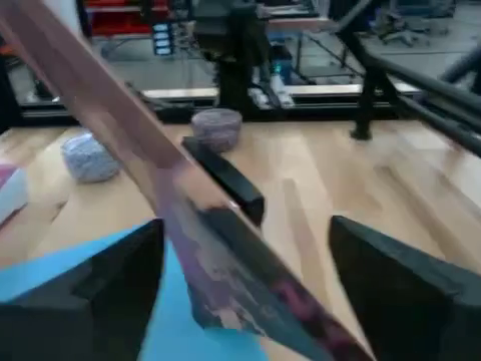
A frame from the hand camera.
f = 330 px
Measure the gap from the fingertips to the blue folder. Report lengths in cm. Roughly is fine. 12 centimetres
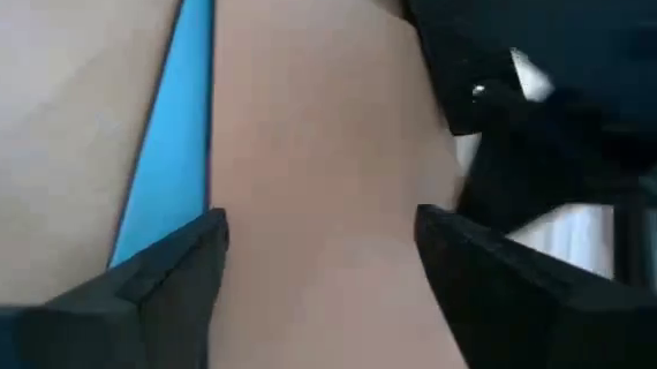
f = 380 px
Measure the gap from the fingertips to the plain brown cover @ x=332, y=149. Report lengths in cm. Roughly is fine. 6 centimetres
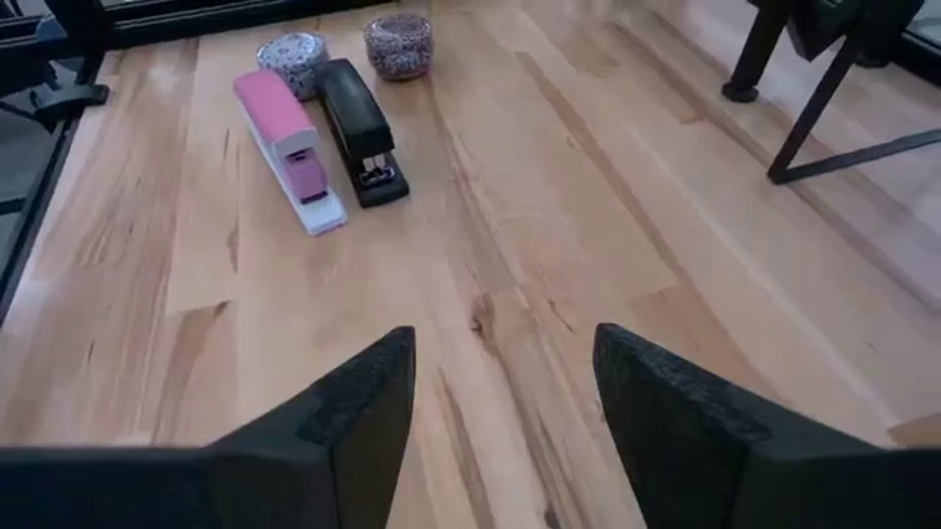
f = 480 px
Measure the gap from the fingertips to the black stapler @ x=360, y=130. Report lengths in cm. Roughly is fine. 24 centimetres
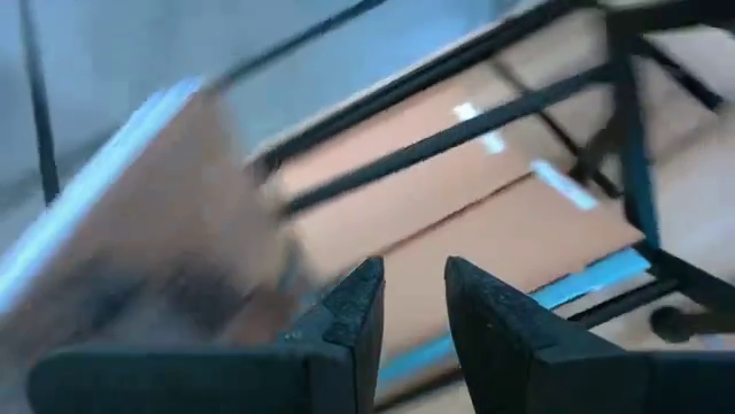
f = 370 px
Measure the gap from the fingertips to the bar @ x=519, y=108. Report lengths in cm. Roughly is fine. 22 centimetres
